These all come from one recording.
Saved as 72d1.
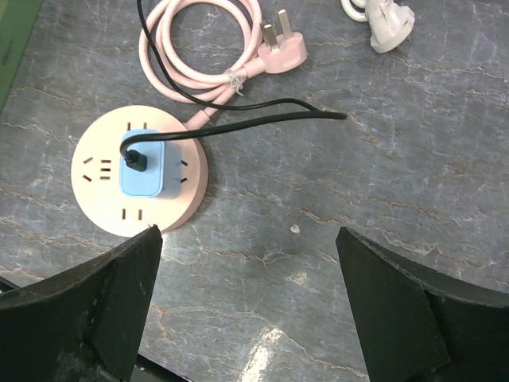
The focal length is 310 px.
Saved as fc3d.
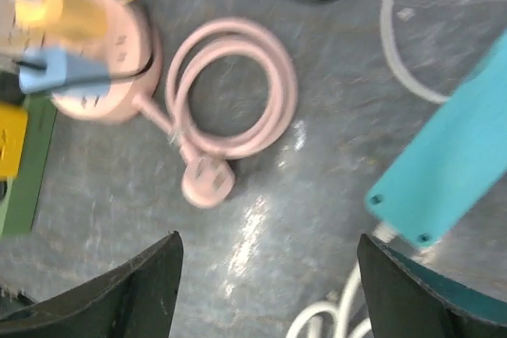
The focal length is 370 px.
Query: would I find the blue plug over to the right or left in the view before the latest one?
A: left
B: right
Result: A: left
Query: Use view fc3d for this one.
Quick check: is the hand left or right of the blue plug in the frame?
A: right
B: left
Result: A: right
